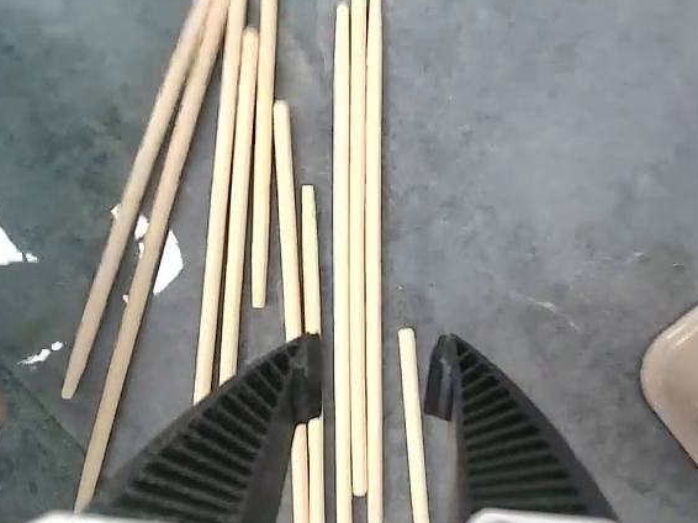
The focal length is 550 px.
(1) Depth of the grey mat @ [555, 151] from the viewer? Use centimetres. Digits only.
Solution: 20.1
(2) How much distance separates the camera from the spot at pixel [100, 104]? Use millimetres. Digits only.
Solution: 204
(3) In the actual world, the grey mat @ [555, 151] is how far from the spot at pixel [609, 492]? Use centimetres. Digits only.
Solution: 12.7
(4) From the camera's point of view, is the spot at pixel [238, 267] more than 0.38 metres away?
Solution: no
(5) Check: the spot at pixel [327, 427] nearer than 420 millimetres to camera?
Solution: yes
